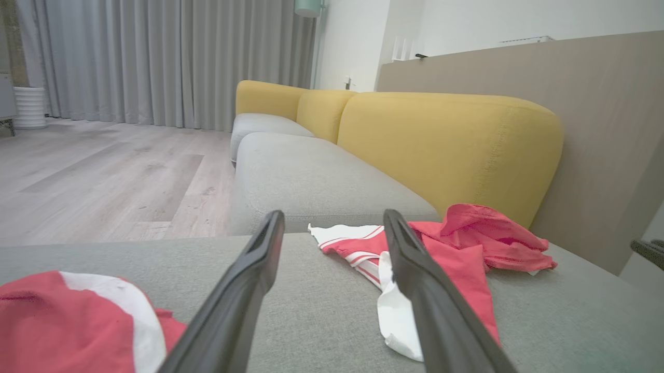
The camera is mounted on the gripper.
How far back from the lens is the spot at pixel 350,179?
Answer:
0.77 metres
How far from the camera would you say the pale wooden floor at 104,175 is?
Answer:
1.41 metres
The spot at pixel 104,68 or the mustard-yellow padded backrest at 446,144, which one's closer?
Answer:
the mustard-yellow padded backrest at 446,144
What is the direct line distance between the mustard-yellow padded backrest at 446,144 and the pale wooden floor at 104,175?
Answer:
1.78 metres
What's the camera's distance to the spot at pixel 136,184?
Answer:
1.36 metres
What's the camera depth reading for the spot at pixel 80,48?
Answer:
2.51 metres
